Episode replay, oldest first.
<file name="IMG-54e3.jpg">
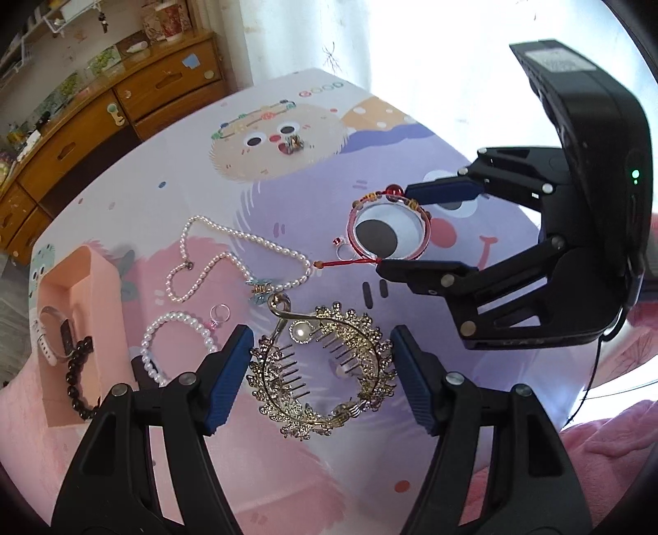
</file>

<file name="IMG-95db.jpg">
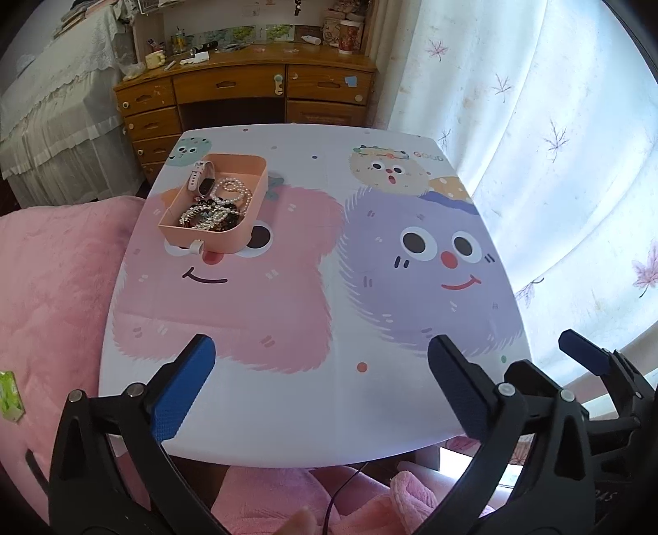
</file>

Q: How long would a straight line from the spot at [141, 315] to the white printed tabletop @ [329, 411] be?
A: Close to 28.6 cm.
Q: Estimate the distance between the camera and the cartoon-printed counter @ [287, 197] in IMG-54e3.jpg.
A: About 24.7 cm.
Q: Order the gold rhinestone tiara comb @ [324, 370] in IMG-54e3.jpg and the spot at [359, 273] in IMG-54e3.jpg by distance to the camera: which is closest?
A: I'd say the gold rhinestone tiara comb @ [324, 370] in IMG-54e3.jpg.
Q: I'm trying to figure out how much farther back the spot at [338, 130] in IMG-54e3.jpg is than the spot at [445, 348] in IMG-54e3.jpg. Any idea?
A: That's about 11.7 cm.
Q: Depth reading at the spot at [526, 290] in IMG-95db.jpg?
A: Looks like 33.3 cm.
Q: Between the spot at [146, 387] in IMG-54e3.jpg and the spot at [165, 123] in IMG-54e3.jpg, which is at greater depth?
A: That's the spot at [165, 123] in IMG-54e3.jpg.
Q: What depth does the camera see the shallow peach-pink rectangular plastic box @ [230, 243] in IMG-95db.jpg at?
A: Approximately 33.6 cm.
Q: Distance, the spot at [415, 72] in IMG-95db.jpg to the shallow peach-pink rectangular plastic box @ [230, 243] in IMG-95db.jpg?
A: roughly 64.2 cm
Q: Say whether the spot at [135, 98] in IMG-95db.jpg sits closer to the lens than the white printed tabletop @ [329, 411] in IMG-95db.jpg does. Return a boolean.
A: false
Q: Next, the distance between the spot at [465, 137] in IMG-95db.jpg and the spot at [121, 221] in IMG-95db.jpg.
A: Roughly 91.7 cm in a straight line.
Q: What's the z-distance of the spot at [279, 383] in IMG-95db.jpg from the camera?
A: 26.9 cm from the camera.
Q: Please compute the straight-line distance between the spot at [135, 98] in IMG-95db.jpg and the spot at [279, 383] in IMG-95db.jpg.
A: Estimated: 131.6 cm.
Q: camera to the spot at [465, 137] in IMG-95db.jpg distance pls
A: 46.8 cm.
